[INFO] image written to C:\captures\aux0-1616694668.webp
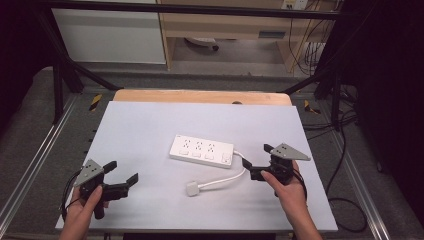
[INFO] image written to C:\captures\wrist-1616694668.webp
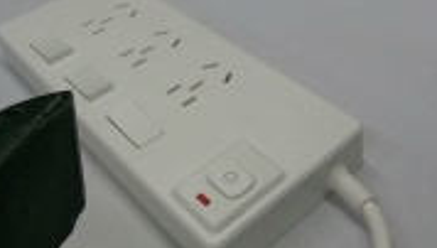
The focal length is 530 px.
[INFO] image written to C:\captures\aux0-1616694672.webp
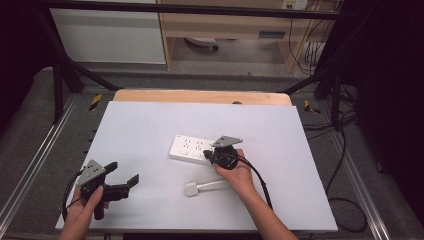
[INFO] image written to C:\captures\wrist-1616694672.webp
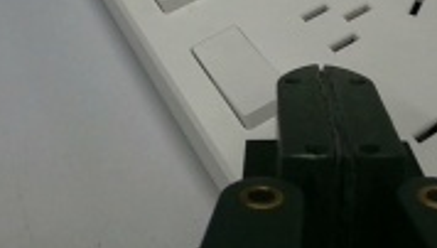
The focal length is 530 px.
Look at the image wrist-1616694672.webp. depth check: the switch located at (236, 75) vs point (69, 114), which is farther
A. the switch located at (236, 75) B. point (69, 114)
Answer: B. point (69, 114)
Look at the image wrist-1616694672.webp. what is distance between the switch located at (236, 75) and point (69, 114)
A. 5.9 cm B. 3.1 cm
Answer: A. 5.9 cm
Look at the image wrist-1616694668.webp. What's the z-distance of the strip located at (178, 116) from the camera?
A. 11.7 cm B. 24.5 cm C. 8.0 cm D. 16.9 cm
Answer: B. 24.5 cm
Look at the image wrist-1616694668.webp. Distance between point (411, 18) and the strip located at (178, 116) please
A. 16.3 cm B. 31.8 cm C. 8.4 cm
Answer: A. 16.3 cm
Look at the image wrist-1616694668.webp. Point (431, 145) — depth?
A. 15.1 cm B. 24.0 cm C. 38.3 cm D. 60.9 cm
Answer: B. 24.0 cm
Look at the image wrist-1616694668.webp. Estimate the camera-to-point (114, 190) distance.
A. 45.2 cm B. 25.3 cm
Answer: B. 25.3 cm
